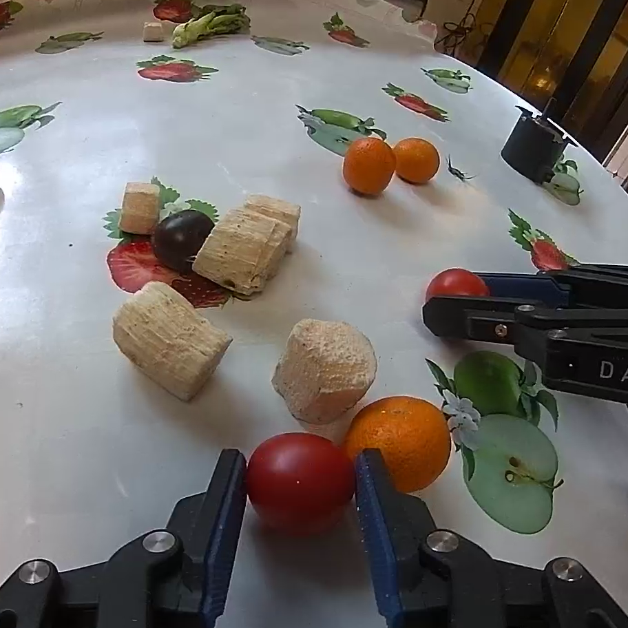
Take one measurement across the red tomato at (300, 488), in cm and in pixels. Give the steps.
True size ≈ 3.0 cm
Opposite edges: (300, 432), (300, 534)
Size in the image = 534 - 432 = 102 px
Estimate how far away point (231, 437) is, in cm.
14.4
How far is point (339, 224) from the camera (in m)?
0.23
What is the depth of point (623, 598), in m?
0.14
